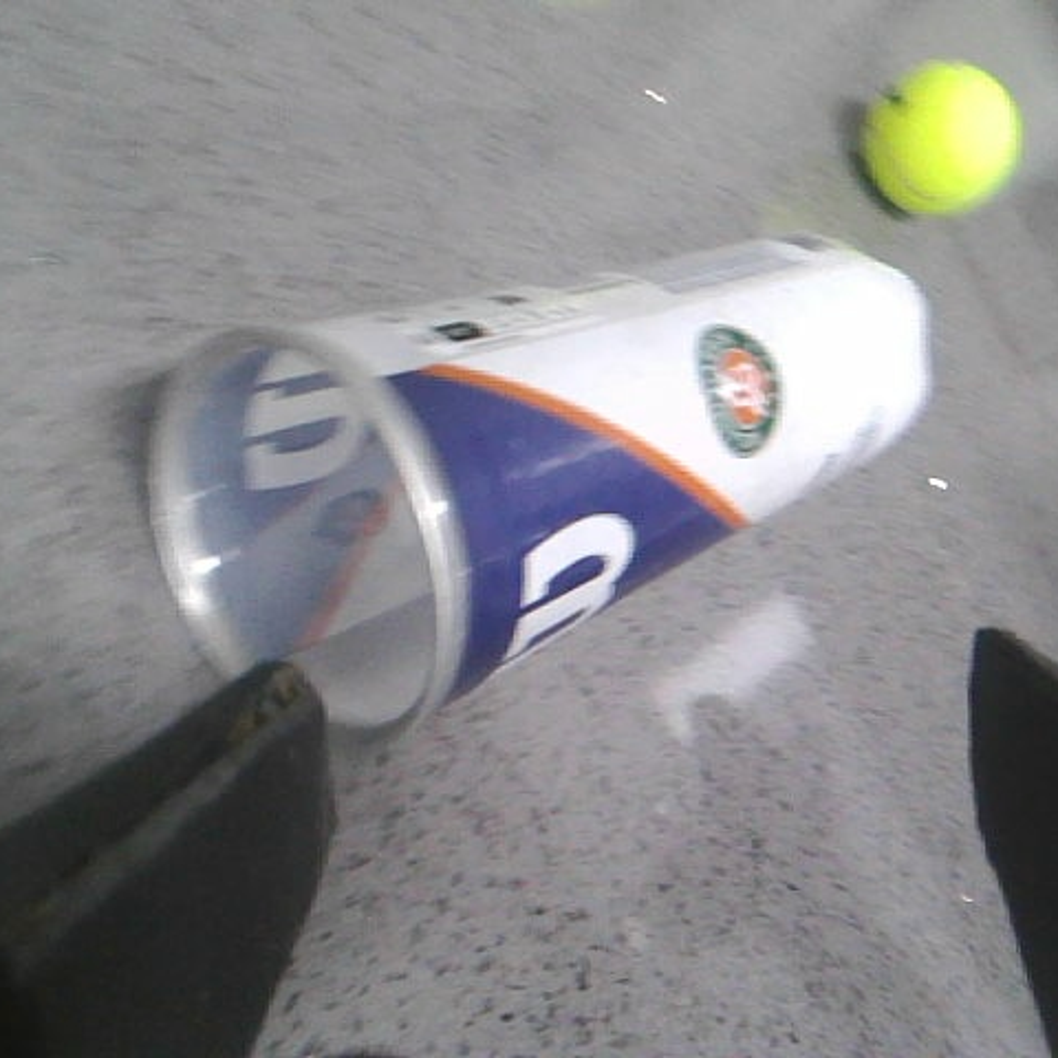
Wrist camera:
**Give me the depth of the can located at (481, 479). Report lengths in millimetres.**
173 millimetres

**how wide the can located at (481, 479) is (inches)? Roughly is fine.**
3 inches

